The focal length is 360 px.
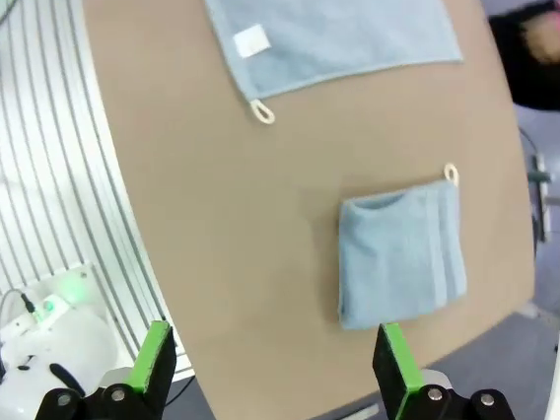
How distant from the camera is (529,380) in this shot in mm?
1804

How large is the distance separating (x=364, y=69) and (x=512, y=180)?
315mm

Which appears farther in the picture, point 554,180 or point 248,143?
point 554,180

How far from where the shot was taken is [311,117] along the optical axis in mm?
419

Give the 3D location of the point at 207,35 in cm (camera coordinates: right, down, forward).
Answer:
(-8.5, -20.6, 38.2)

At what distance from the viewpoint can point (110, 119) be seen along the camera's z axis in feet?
1.199

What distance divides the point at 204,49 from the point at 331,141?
0.616 feet

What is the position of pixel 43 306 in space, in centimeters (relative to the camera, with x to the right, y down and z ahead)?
(-36.6, 14.4, 45.5)

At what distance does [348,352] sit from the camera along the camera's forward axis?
459mm

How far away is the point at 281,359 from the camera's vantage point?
0.437 meters

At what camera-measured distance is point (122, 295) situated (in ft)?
1.685

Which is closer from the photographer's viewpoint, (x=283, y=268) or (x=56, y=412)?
(x=56, y=412)

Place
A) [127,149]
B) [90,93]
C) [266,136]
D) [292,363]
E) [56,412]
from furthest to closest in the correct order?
[90,93] > [292,363] > [266,136] > [127,149] > [56,412]

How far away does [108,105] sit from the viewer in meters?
0.363

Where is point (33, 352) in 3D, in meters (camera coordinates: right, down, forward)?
(-0.323, 0.181, 0.360)

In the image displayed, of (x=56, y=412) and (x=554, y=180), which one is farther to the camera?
(x=554, y=180)

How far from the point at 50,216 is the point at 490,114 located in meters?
0.707

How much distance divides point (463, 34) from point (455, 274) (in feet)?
1.219

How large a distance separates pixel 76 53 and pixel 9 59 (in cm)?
13.3

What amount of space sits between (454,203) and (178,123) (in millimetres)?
375

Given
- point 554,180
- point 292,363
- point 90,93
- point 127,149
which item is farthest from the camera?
point 554,180

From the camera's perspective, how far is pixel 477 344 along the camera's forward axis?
5.347ft

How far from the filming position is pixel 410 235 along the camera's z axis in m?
0.438
